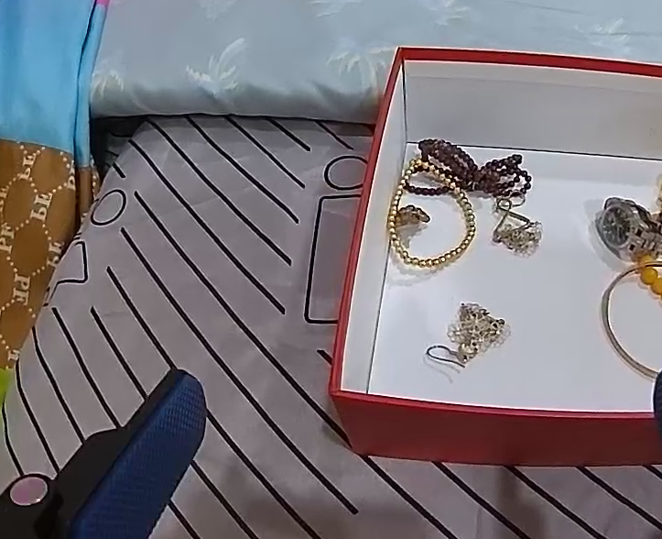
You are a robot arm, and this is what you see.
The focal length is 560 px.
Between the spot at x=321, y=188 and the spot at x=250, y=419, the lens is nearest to the spot at x=250, y=419.
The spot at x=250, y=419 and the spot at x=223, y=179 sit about 14.3 cm from each other.
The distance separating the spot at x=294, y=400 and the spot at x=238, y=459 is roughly 3.5 cm.
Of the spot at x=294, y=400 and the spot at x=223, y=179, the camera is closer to the spot at x=294, y=400.
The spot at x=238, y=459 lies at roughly 22.3 cm from the camera.
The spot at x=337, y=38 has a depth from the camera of 31.9 cm.
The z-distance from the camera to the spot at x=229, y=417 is 23.4 cm.
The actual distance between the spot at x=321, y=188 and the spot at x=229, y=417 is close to 13.3 cm.
